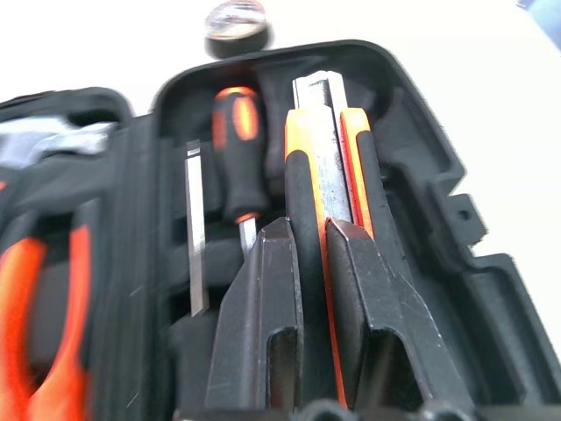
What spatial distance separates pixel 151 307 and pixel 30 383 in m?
0.053

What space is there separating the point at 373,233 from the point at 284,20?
0.223m

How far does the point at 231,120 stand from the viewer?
182mm

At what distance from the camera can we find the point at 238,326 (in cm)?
5.9

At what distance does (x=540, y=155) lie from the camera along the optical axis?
18.0 centimetres

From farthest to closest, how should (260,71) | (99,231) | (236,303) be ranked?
(260,71), (99,231), (236,303)

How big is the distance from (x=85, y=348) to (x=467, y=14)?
30.6cm

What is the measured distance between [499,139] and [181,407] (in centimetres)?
20.1

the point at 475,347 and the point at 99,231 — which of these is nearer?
the point at 475,347

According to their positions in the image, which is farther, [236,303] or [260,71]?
[260,71]

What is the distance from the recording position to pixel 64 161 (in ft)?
0.597

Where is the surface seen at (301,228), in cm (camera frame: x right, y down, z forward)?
(0.6, 0.4, 10.0)

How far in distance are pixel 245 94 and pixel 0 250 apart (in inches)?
5.59

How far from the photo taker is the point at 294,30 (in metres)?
0.253

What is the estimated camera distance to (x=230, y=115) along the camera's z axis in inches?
7.24

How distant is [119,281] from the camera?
13.9 cm

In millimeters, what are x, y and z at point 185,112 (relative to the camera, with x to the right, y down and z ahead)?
(-55, -59, 200)

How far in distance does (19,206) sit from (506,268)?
219 mm

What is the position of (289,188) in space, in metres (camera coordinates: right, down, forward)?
(0.003, -0.008, 0.110)

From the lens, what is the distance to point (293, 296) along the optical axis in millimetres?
62

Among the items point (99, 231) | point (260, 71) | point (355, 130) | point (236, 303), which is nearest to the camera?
point (236, 303)

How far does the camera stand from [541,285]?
14.9cm

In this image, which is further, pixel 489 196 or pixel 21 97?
pixel 21 97
